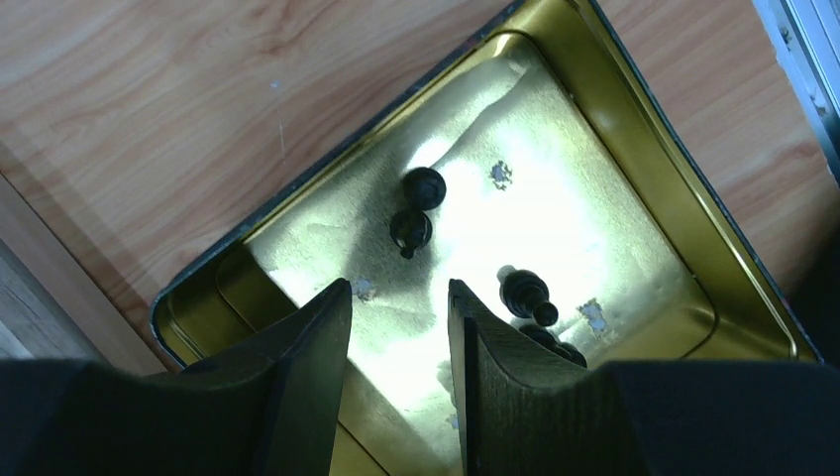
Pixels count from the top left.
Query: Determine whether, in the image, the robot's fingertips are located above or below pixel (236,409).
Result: Above
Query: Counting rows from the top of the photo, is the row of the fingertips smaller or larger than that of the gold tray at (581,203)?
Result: Larger
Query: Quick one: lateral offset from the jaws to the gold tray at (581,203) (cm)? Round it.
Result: 8 cm to the right
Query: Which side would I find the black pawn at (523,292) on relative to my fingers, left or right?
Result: Right
